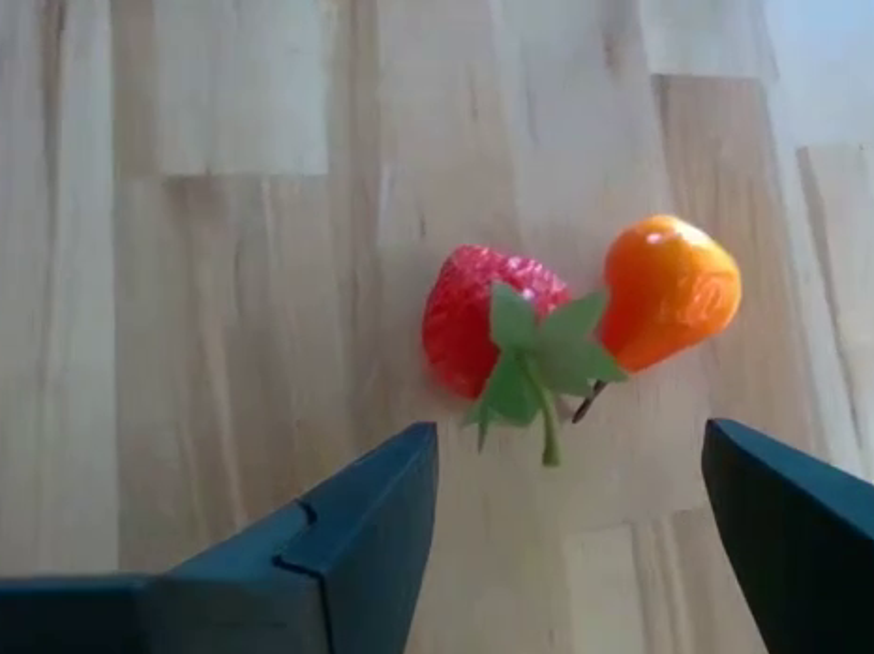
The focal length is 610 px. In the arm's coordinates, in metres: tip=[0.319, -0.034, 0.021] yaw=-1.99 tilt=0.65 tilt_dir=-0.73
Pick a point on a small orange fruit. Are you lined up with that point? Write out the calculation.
Small orange fruit: pixel (672, 289)
Where the gripper would land if lowered straight down: (537, 450)
Error right in the image ≈ 0.023 m
Error up in the image ≈ 0.033 m
Image right, in the arm's axes = (cos(yaw), sin(yaw)) = (cos(-1.99), sin(-1.99)) = (-0.407, -0.913)
Image up, in the arm's axes = (-sin(yaw), cos(yaw)) = (0.913, -0.407)
Move = error right × image right + error up × image up = 0.023 × (-0.407, -0.913) + 0.033 × (0.913, -0.407) = (0.021, -0.034) m
Target = tip + move = (0.319, -0.034) + (0.021, -0.034) = (0.340, -0.068) m
Distance to move = √(0.021² + (-0.034)²) = 0.040 m
Lined up (within 0.02 m)? 0.040 ≥ 0.02, so no
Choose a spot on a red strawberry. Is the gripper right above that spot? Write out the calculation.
Red strawberry: pixel (484, 317)
Where the gripper would land if lowered straight down: (537, 450)
Error right in the image ≈ -0.018 m
Error up in the image ≈ 0.023 m
Image right, in the arm's axes = (cos(yaw), sin(yaw)) = (cos(-1.99), sin(-1.99)) = (-0.407, -0.913)
Image up, in the arm's axes = (-sin(yaw), cos(yaw)) = (0.913, -0.407)
Move = error right × image right + error up × image up = -0.018 × (-0.407, -0.913) + 0.023 × (0.913, -0.407) = (0.028, 0.007) m
Target = tip + move = (0.319, -0.034) + (0.028, 0.007) = (0.347, -0.027) m
Distance to move = √(0.028² + 0.007²) = 0.029 m
Lined up (within 0.02 m)? 0.029 ≥ 0.02, so no
